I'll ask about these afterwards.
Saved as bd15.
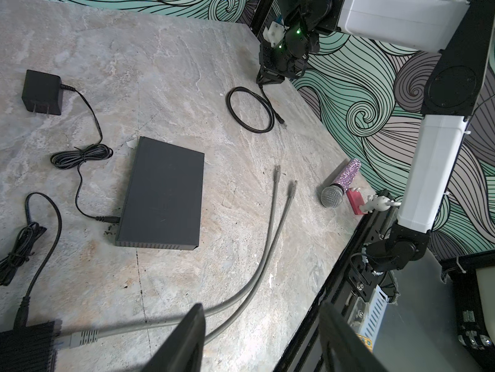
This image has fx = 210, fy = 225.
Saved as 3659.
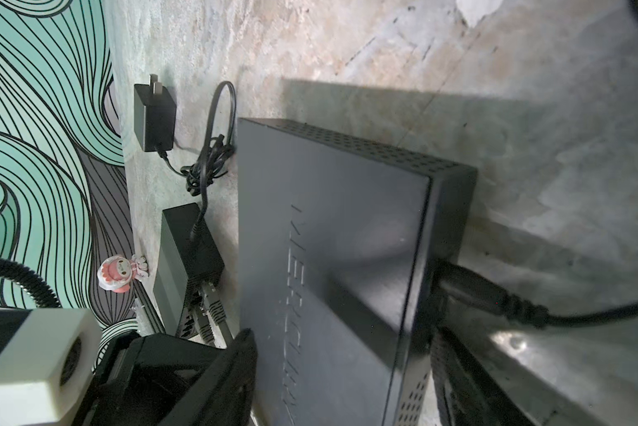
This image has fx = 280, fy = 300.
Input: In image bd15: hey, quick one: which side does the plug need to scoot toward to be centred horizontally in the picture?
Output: Right.
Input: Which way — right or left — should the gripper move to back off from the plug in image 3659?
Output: Right.
